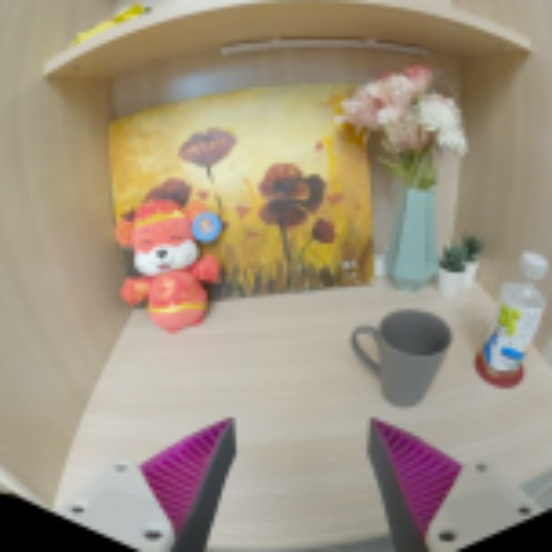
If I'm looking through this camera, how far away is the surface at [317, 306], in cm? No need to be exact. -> 58cm
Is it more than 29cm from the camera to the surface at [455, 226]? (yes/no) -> Yes
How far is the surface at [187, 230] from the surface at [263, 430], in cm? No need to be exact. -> 34cm
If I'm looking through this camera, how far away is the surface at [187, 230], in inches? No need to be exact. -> 20in
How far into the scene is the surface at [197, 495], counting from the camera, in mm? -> 85mm
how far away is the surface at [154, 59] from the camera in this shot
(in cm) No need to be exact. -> 47cm
